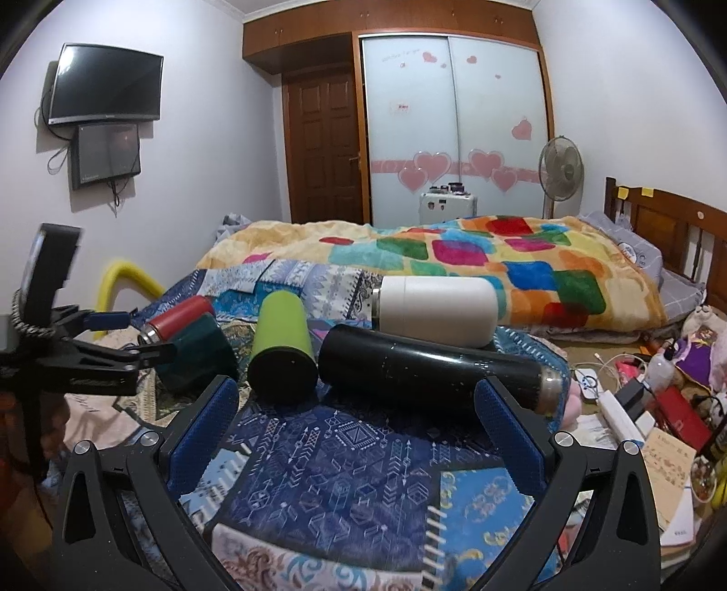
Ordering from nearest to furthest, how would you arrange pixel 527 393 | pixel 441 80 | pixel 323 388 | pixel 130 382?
pixel 130 382
pixel 527 393
pixel 323 388
pixel 441 80

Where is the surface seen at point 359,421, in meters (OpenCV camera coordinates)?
(0.004, 0.103, 0.228)

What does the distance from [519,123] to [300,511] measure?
2450 millimetres

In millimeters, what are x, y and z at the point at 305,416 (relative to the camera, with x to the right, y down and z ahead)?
(-45, 102, 234)

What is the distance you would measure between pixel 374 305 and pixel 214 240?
1859 mm

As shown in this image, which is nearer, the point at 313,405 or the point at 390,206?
the point at 313,405

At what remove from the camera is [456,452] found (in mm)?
188

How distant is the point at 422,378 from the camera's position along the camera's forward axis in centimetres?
20.4

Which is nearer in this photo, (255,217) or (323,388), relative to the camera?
(323,388)

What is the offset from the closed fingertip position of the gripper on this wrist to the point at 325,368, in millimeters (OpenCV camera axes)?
(-28, 21, 112)

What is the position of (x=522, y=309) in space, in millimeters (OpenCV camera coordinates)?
(388, 17, 571)

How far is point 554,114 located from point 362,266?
2.23 metres

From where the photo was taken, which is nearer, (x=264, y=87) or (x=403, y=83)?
(x=403, y=83)

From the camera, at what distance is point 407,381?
20.8cm

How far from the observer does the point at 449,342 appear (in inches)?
11.36

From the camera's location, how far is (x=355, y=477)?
17.5cm

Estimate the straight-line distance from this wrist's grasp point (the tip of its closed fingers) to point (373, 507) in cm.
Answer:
10.3

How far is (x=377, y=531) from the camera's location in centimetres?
13.3

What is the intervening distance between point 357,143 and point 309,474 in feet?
9.25

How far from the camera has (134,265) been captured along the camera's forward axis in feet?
3.59

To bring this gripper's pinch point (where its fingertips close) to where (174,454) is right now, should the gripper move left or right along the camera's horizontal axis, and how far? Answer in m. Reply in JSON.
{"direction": "left", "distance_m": 0.052}

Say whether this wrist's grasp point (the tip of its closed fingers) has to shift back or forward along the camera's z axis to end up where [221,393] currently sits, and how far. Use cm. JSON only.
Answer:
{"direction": "back", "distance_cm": 3.3}

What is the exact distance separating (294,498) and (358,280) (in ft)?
1.61

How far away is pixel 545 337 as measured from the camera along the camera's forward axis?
576mm

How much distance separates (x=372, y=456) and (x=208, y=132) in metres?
2.17

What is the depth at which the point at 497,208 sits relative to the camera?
1.90m

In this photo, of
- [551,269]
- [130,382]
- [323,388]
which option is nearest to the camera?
[130,382]
